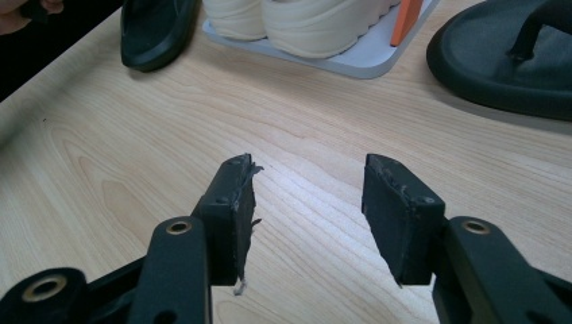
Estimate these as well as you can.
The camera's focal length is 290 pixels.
Of the pair the surface at (331,232) and the surface at (270,51), the one farther out is the surface at (270,51).
The z-distance from the camera to the surface at (64,245) is 10in.
The estimated depth of the surface at (321,251) from the camera is 7in.
The distance from the camera to the surface at (313,247) is 7in.
